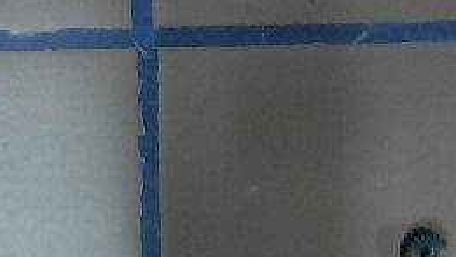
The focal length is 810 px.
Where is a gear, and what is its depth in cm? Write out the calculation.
Position in the image: (425, 245)
Edges: (400, 250), (446, 250)
Size in the image = 446 - 400 = 46 px
Real size ~ 2.3 cm
Distance = focal length * real size / size in the image = 810 * 2.3 / 46 = 40.5 cm
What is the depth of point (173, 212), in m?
0.402
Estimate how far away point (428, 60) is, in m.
0.389
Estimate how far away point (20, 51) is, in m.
0.383
